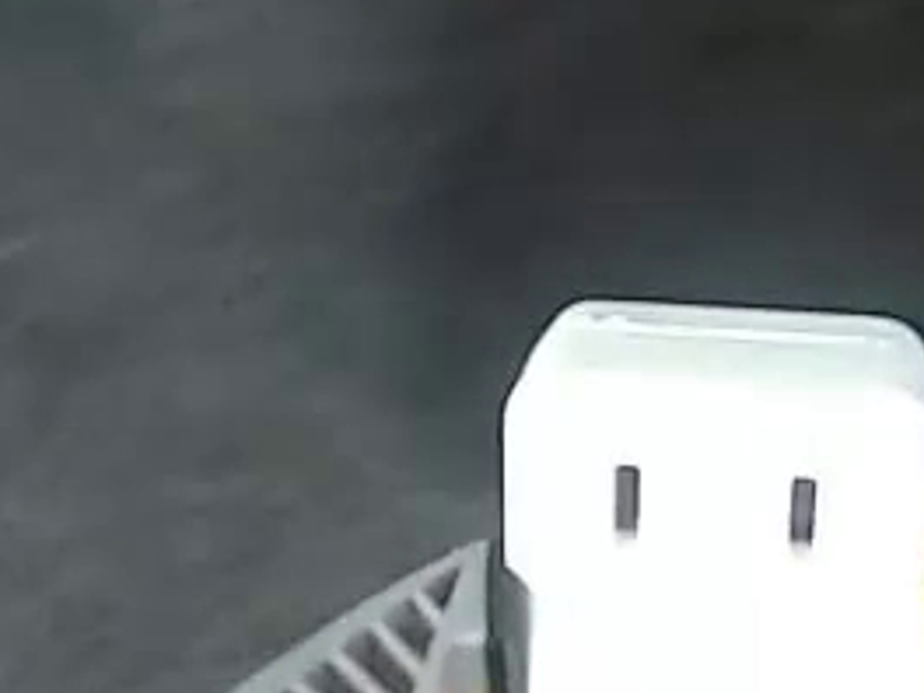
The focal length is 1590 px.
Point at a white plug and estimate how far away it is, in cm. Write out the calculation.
Position in the image: (722, 467)
Edges: (528, 647), (923, 668)
Size in pixels = √((923 − 528)² + (668 − 647)²) = 396 px
Physical size ≈ 2.9 cm
Distance from the camera = focal length × physical size / size in pixels = 1590 × 2.9 / 396 = 11.6 cm
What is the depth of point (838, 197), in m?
0.118
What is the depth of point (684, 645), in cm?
11.9
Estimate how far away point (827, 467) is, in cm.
11.2
